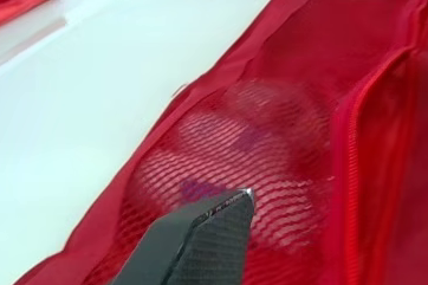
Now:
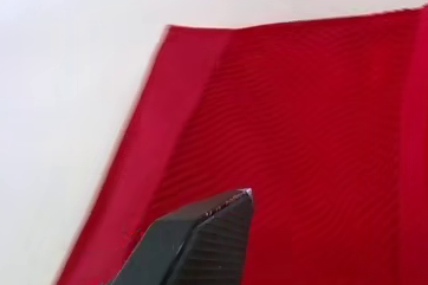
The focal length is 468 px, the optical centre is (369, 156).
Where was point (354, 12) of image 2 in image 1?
out of view
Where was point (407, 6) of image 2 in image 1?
out of view
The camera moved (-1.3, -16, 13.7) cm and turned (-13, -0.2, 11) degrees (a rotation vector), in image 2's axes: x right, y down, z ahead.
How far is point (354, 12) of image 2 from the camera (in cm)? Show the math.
In image 1: out of view, so can't triangulate
Depth by eye: about 22.1 cm
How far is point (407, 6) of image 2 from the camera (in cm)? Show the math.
In image 1: out of view, so can't triangulate
Depth by eye: about 21.2 cm
